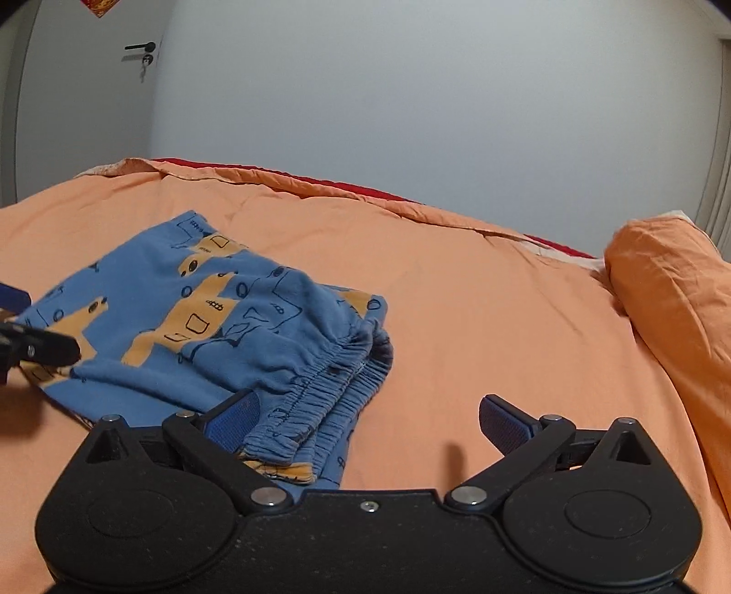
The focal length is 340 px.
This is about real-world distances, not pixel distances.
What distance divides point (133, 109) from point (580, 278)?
70.57 inches

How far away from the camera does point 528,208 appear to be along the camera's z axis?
1.454 metres

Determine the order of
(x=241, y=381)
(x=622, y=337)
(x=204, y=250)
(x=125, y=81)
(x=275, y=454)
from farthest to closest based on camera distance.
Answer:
1. (x=125, y=81)
2. (x=622, y=337)
3. (x=204, y=250)
4. (x=241, y=381)
5. (x=275, y=454)

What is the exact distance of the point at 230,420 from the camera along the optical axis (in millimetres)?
111

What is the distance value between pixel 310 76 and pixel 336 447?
58.06 inches

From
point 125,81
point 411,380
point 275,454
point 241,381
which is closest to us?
point 275,454

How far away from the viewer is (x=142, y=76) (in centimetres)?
99.2

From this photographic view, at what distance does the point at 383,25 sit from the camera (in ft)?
3.358

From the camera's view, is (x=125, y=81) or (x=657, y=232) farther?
(x=125, y=81)

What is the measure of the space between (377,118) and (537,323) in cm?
127.0

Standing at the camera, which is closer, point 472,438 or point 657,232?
point 472,438

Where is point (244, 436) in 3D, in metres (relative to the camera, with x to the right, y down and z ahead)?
(-0.051, 0.048, 0.124)

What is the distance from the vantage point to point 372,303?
0.770 ft

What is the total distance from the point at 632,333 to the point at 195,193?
24.38 inches

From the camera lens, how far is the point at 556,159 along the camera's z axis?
51.81 inches

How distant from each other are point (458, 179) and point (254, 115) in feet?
3.101

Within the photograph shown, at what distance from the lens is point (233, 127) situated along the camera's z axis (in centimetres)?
124.7

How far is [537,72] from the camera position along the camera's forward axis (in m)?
1.099

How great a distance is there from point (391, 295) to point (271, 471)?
19.4 centimetres

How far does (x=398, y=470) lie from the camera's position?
149mm

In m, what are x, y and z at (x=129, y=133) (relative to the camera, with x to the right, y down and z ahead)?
(-1.131, -0.858, 1.121)

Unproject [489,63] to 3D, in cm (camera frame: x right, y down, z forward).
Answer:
(50.5, -108.8, 109.9)

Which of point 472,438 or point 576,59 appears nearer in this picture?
point 472,438
